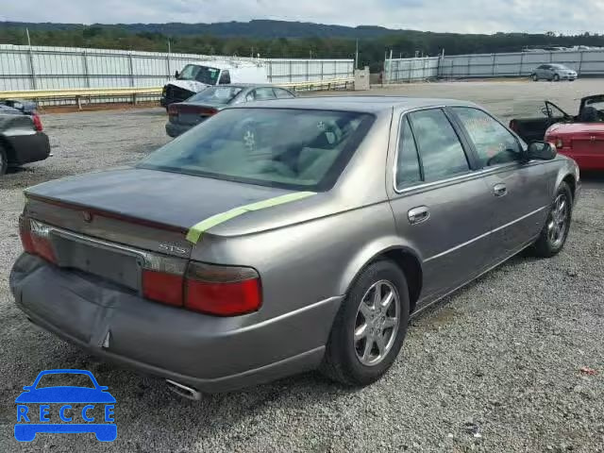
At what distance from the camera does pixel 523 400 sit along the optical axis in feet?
9.92

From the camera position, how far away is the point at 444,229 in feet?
11.7

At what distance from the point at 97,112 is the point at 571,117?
19.3m

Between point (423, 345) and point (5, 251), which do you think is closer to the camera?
point (423, 345)

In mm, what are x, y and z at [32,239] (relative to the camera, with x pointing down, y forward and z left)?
(69, 3133, 1457)

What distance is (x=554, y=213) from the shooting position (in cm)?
529

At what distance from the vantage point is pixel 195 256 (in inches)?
94.8

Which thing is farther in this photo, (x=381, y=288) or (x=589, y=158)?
(x=589, y=158)

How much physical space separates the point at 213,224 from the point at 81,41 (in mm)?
49371

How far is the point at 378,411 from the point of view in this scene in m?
2.93

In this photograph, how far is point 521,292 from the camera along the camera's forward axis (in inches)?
179

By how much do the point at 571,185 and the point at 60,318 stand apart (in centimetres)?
472

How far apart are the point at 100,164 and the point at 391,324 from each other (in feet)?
27.9

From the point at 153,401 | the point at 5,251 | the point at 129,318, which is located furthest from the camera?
the point at 5,251

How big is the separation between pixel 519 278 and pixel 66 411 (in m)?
3.61

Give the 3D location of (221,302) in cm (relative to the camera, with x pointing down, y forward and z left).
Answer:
(32, 240, 33)

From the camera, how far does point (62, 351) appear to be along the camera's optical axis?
11.4 ft

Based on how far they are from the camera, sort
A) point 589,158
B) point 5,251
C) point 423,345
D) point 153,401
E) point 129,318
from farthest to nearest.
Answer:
point 589,158 > point 5,251 > point 423,345 > point 153,401 > point 129,318

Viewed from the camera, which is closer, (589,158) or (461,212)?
(461,212)

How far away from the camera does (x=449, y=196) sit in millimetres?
3617

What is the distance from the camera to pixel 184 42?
181 ft

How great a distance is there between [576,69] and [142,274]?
7118cm

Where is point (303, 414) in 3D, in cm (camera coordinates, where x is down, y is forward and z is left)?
(94, 289, -1)
